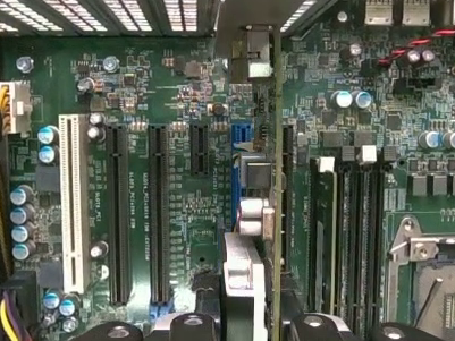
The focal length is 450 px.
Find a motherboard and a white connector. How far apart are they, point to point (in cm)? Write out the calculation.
Motherboard: at (413, 161), depth ≈ 22.9 cm
White connector: at (19, 91), depth ≈ 20.4 cm
Offset in the image plane ≈ 19.4 cm
Depth offset = 22.9 - 20.4 = 2.5 cm
Straight-line distance = √(offset in the image plane² + depth offset²) = √(19.4² + 2.5²) = 19.6 cm
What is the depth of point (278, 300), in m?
0.122
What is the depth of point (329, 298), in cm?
22.8
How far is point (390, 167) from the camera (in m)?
0.214
